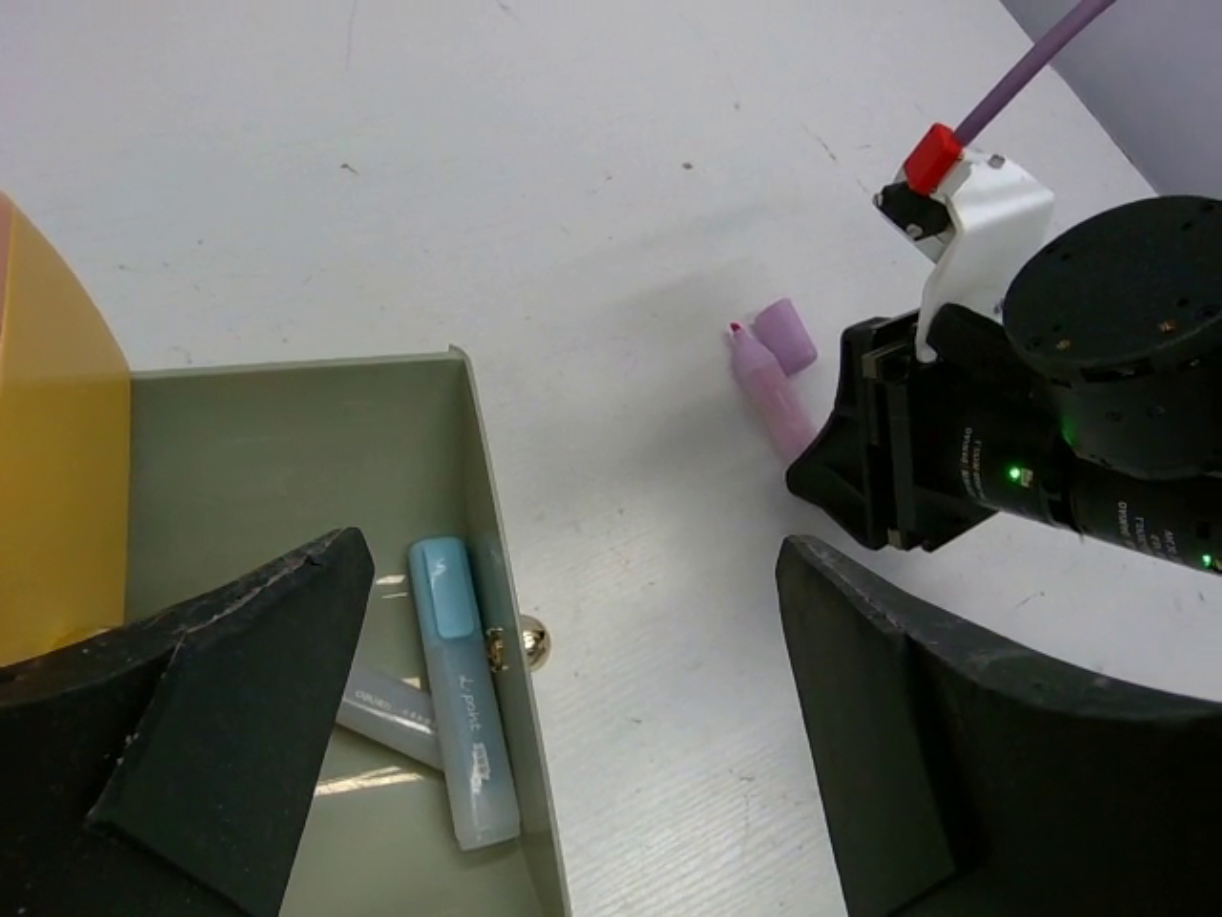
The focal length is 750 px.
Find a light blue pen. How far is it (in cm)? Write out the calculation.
Pixel: (482, 793)
Edge pixels: (433, 540), (491, 844)
Apparent size = sqrt((491 - 433)**2 + (844 - 540)**2) = 309 px
Real size ~ 11.4 cm
Depth = focal length * real size / apparent size = 750 * 11.4 / 309 = 27.7 cm
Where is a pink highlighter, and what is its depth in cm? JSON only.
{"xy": [760, 377], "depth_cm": 41.8}
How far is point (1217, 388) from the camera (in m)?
0.184
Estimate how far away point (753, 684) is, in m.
0.356
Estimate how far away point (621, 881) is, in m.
0.310
